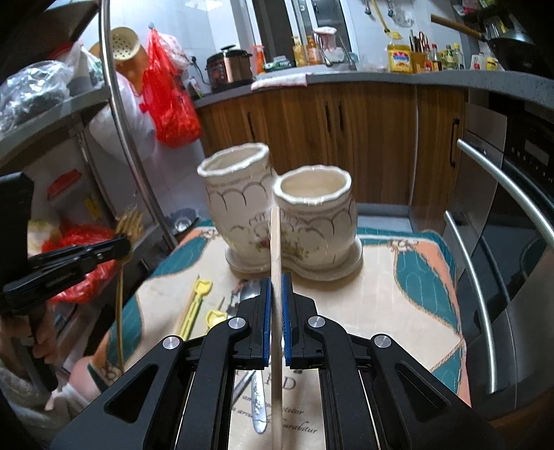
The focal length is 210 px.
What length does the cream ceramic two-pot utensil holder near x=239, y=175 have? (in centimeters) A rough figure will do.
16 cm

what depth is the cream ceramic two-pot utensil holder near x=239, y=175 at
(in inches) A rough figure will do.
8 in

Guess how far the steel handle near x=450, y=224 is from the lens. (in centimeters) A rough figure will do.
43 cm

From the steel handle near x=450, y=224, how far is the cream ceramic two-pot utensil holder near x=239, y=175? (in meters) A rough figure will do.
0.55 m

